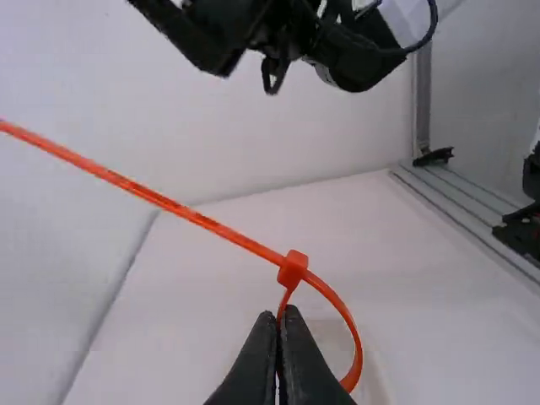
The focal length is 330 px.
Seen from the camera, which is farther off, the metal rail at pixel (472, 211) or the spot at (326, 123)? the spot at (326, 123)
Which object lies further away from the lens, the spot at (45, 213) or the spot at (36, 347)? the spot at (45, 213)
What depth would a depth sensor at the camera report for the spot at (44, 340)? 45.0 cm
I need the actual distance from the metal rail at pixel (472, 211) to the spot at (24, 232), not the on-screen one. 74.9 cm
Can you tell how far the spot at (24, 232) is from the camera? 45.7 cm
